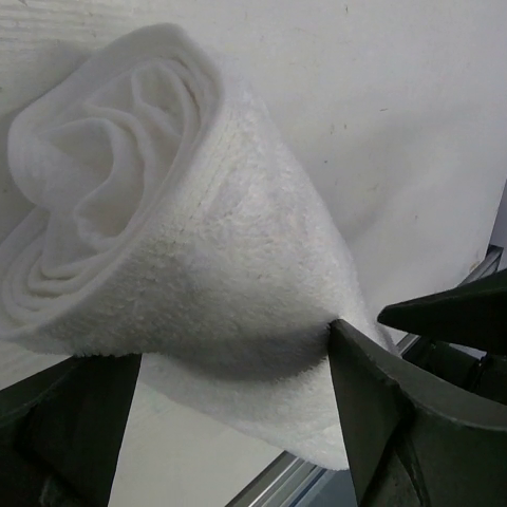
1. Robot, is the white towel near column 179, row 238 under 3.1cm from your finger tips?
No.
